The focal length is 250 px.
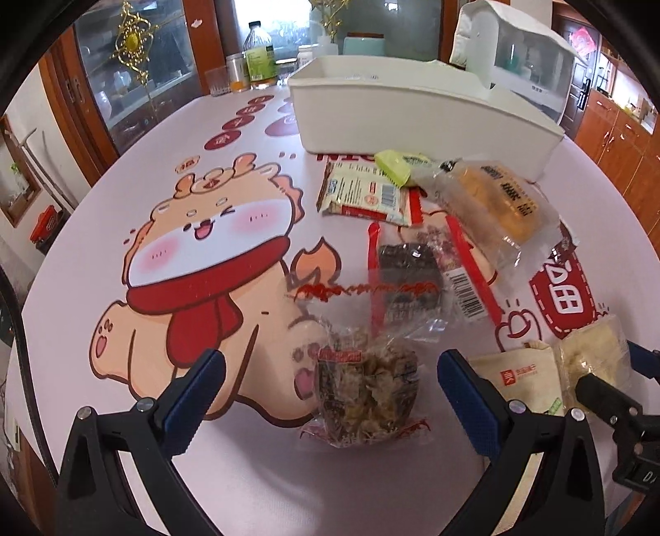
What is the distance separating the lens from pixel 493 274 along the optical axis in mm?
158

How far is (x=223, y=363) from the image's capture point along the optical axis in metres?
0.107

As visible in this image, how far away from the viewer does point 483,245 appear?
0.488 feet

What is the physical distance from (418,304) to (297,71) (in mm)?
270

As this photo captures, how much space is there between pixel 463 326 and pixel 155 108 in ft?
6.158

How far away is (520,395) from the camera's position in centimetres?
9.8

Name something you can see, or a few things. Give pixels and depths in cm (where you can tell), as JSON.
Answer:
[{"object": "dark seaweed packet", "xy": [408, 276], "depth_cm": 13.9}, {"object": "white bin", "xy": [417, 111], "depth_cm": 18.7}, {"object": "glass", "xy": [219, 82]}]

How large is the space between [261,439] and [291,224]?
15.1 centimetres

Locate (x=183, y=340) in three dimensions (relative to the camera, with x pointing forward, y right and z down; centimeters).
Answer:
(14.3, -9.4, 4.0)

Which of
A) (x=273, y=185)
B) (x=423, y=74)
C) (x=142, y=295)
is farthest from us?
(x=423, y=74)

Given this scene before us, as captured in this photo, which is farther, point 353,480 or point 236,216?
point 236,216

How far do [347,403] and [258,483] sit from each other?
0.072m

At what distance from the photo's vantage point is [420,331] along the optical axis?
0.140m

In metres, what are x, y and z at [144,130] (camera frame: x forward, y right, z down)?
(1.019, -1.101, -0.896)

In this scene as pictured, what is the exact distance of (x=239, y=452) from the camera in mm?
106

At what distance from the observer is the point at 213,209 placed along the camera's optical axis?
212mm

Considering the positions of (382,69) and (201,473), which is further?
(382,69)

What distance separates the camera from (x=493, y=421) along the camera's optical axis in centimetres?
5.7
